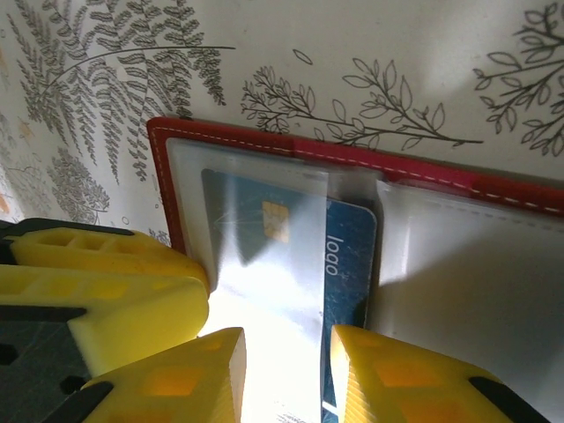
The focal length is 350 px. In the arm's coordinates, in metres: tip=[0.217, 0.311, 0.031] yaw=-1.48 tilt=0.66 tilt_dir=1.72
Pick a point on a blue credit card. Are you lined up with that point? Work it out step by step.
Blue credit card: at (348, 256)
Where the gripper would land if lowered vertically: (318, 311)
Gap right in the picture ≈ 0.008 m
Gap up in the picture ≈ 0.024 m
Picture right, in the arm's axes = (cos(yaw), sin(yaw)) = (cos(-1.48), sin(-1.48)) = (0.091, -0.996)
Picture up, in the arm's axes = (-sin(yaw), cos(yaw)) = (0.996, 0.091)
Move = gap right × picture right + gap up × picture up = 0.008 × (0.091, -0.996) + 0.024 × (0.996, 0.091) = (0.025, -0.006) m
New position = tip + move = (0.217, 0.311) + (0.025, -0.006) = (0.242, 0.305) m
Length of the move = √(0.025² + (-0.006)²) = 0.026 m
Lined up (within 0.02 m)? 0.026 ≥ 0.02, so no
